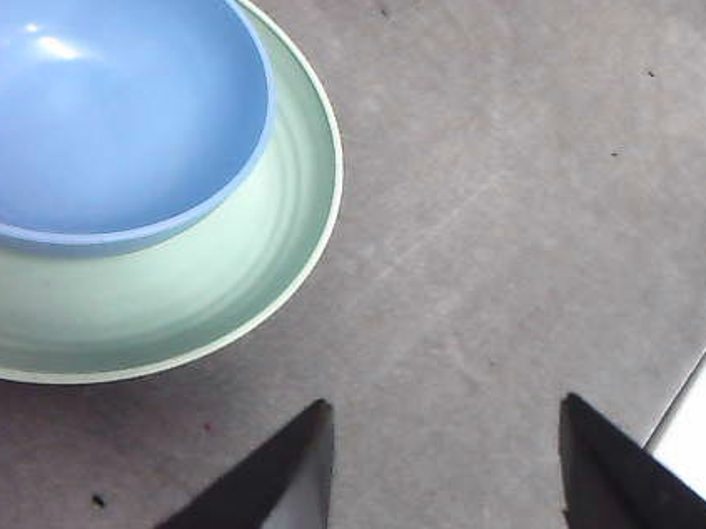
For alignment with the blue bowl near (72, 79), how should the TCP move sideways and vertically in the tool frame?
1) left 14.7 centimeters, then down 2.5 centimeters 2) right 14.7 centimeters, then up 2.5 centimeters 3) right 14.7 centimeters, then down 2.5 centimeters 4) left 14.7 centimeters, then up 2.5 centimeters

4

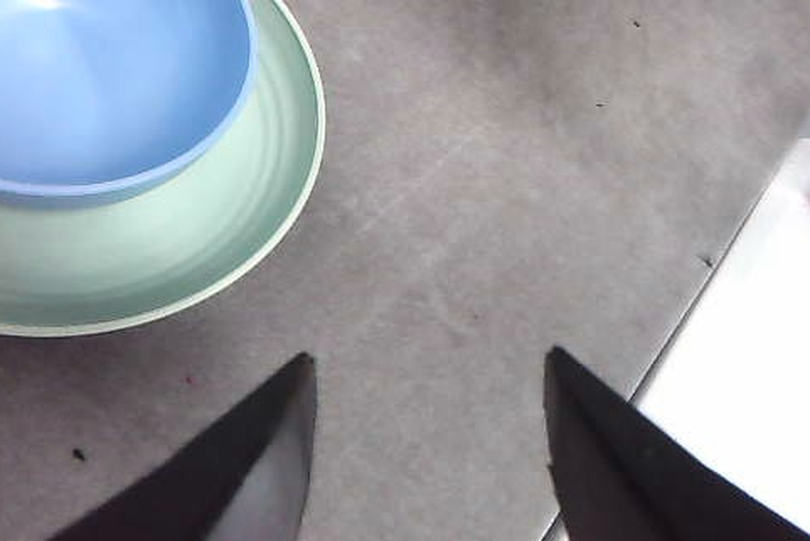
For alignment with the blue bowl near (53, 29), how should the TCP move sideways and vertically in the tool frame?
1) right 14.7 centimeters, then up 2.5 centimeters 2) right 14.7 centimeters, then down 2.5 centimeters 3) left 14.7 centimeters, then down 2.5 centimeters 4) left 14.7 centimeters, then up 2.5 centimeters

4

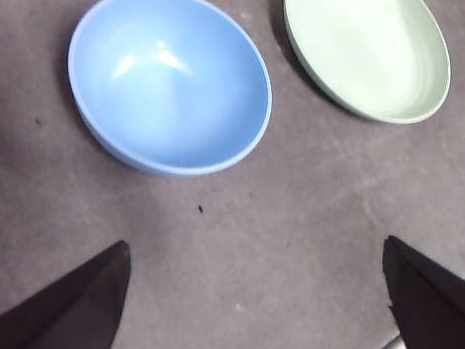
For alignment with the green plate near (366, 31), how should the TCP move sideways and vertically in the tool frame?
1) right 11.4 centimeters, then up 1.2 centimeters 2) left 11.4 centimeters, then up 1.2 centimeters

1

